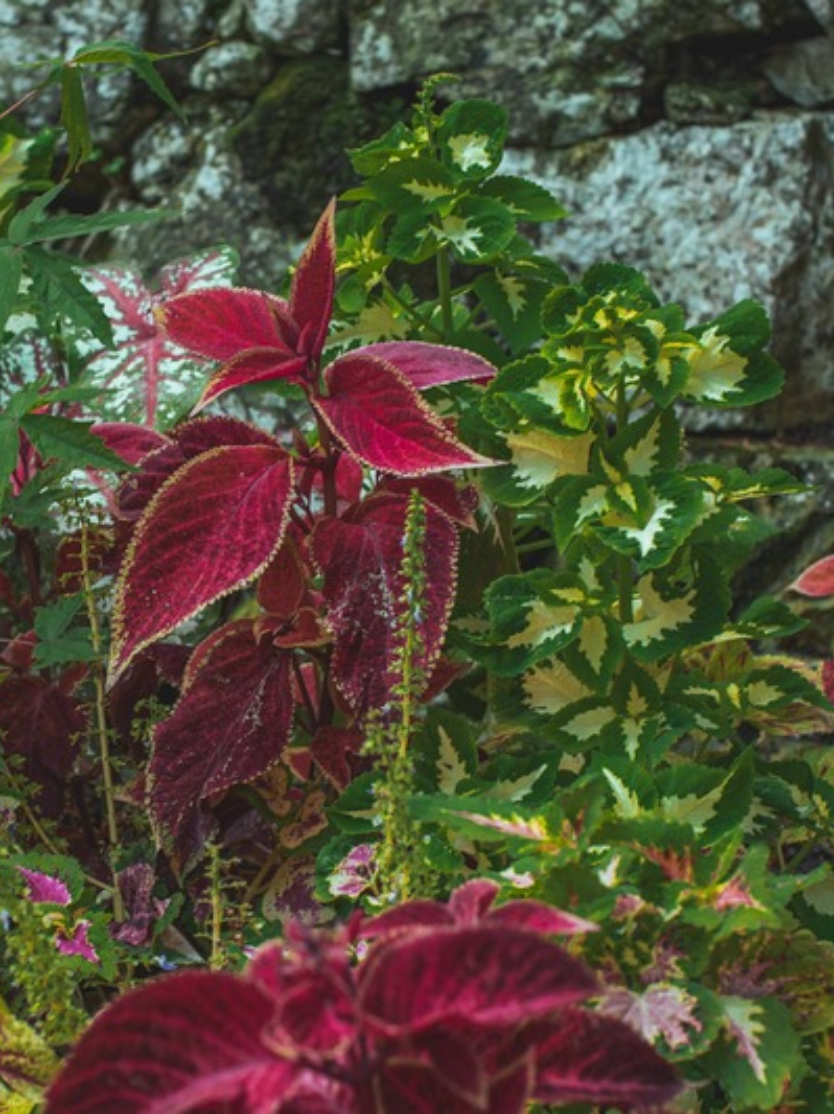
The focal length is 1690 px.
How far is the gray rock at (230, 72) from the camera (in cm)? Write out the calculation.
Edges: (190, 68), (272, 68)
Physical size ≈ 12.0 cm
Size in pixels = 272 - 190 = 82 px
Distance from the camera = focal length · physical size / size in pixels = 1690 · 12.0 / 82 = 247.3 cm
